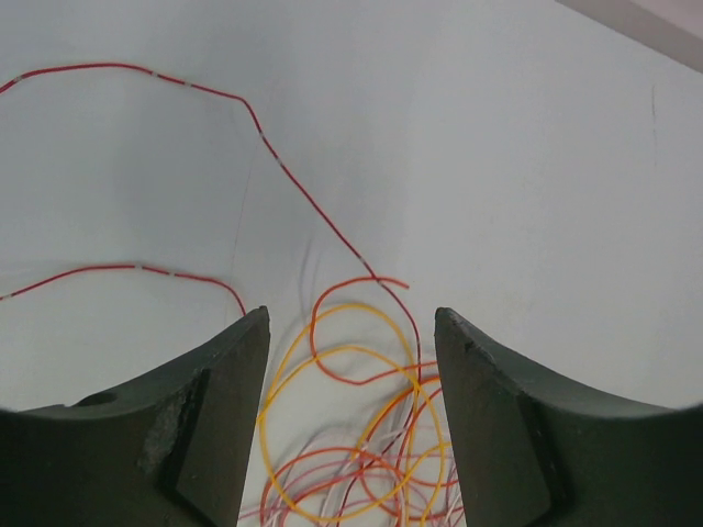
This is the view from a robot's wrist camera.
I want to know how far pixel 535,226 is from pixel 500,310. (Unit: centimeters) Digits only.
5.6
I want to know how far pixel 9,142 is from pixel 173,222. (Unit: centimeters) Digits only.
6.8
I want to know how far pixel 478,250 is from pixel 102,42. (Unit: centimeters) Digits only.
20.9
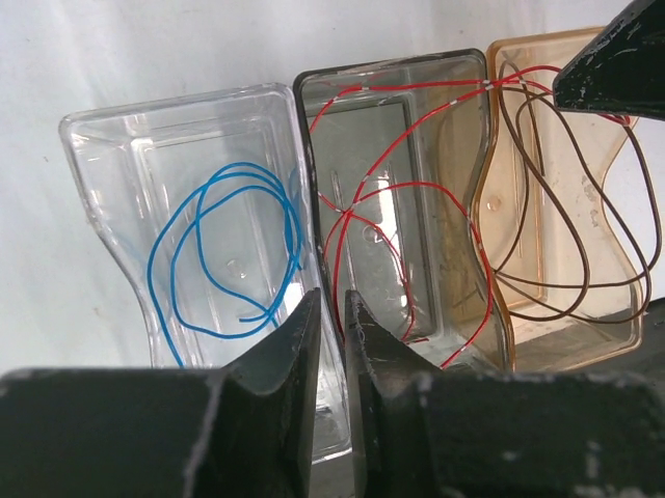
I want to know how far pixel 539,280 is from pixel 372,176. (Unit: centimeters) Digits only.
13.6
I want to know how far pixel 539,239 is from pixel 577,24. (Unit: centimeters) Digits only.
13.0
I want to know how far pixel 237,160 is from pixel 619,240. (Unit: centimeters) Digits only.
26.0
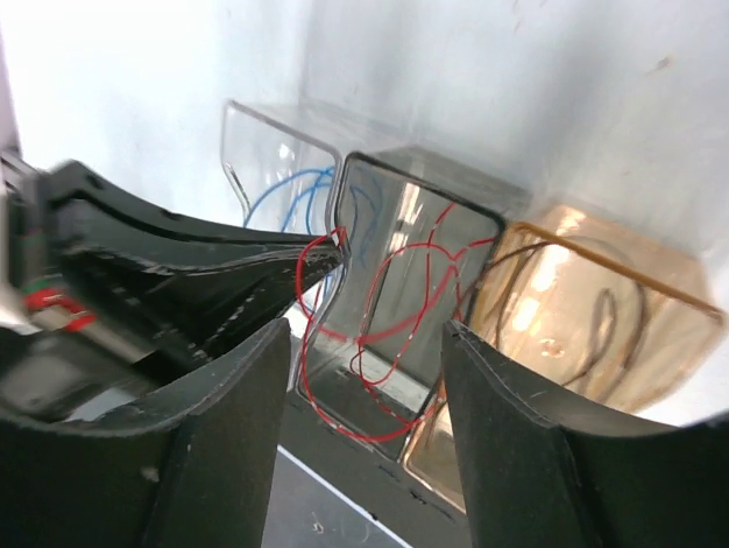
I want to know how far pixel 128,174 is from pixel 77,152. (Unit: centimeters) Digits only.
8.3
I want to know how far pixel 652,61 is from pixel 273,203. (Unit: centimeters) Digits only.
24.0
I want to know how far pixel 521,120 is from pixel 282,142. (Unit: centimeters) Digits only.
15.9
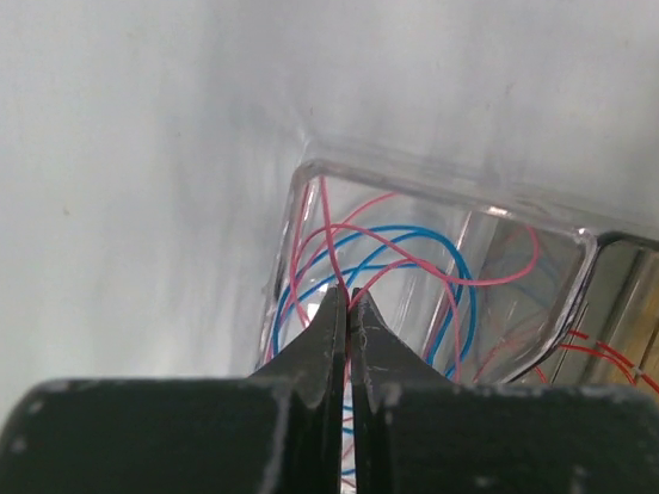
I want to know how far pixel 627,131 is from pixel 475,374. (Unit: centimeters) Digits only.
11.8
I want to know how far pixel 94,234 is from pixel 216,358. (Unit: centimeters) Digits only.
6.8
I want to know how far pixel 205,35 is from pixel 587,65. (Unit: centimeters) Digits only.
13.9
